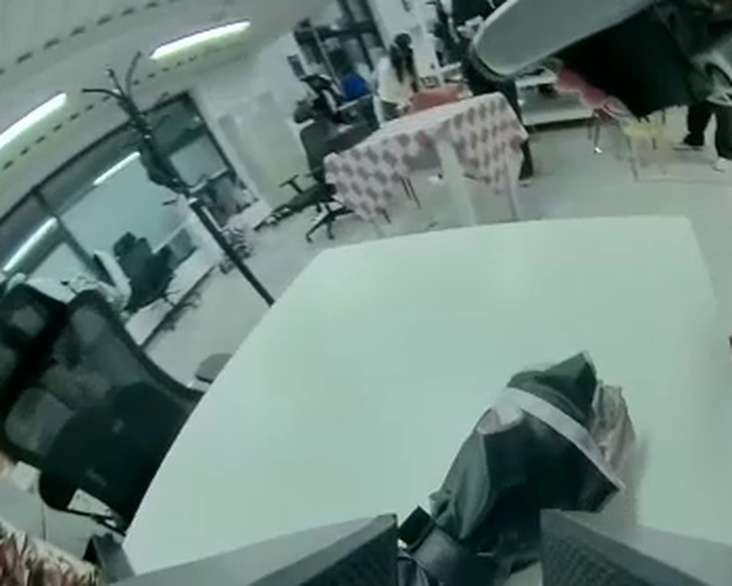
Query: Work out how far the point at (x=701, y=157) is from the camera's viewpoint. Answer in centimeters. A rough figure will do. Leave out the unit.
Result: 154
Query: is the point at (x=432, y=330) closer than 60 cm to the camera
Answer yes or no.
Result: Yes.
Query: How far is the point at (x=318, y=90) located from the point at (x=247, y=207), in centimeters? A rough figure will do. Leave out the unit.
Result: 212
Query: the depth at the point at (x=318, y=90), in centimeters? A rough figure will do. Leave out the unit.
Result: 498
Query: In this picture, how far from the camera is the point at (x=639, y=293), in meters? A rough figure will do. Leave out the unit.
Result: 0.21
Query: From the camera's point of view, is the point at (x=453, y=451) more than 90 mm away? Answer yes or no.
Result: Yes.
